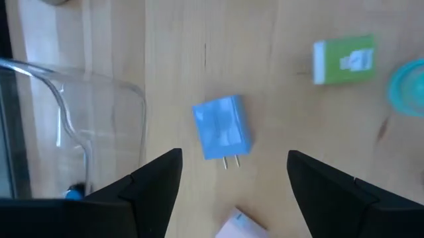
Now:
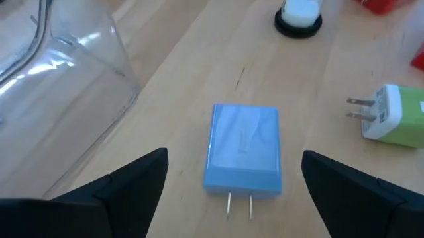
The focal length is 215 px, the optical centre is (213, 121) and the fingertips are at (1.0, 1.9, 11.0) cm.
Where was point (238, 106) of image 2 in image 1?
[206, 104]
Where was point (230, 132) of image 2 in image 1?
[208, 125]
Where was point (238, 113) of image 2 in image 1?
[207, 110]
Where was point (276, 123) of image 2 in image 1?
[233, 109]
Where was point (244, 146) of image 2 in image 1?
[219, 131]
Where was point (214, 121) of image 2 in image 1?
[196, 121]
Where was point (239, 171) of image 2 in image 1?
[222, 147]
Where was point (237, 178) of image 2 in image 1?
[222, 151]
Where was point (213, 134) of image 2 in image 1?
[199, 130]
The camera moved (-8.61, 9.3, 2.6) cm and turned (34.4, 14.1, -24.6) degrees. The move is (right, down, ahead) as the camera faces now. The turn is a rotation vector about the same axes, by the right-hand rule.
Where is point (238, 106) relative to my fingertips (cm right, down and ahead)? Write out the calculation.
Match in image 1: (206, 104)
Lens distortion: small
With the camera's turn undone = (206, 104) rotated by (-34.4, -14.1, 24.6) degrees = (124, 228)
Shift in y = 228 - 106 = 122 px
Pixels from centre = 228 - 121 = 107 px
Depth = (focal length * move down - pixels from centre * move ahead) / shift = (215 * 9.3 - 107 * 2.6) / 122 = (1999.5 - 278.2) / 122 = 1721.3 / 122 = 14.1 cm
Right of the camera = (x - centre x) * depth / focal length = (238 - 213) * 14.1 / 215 = 1.6 cm
Down from the camera = (y - centre y) * depth / focal length = (106 - 121) * 14.1 / 215 = -1.0 cm
From the fingertips = (right, down, depth) - fingertips = (1.6, -1.0, 14.1) - (1.0, 1.9, 11.0) = (0.6, -2.9, 3.1) cm
Between the fingers? no
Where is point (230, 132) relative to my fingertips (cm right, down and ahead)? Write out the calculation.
Match in image 1: (208, 125)
Lens distortion: small
With the camera's turn undone = (208, 125) rotated by (-34.4, -14.1, 24.6) degrees = (112, 256)
Shift in y = 256 - 132 = 124 px
Pixels from centre = 256 - 121 = 135 px
Depth = (focal length * move down - pixels from centre * move ahead) / shift = (215 * 9.3 - 135 * 2.6) / 124 = (1999.5 - 351) / 124 = 1648.5 / 124 = 13.3 cm
Right of the camera = (x - centre x) * depth / focal length = (230 - 213) * 13.3 / 215 = 1.1 cm
Down from the camera = (y - centre y) * depth / focal length = (132 - 121) * 13.3 / 215 = 0.7 cm
From the fingertips = (right, down, depth) - fingertips = (1.1, 0.7, 13.3) - (1.0, 1.9, 11.0) = (0.1, -1.2, 2.3) cm
Between the fingers? no
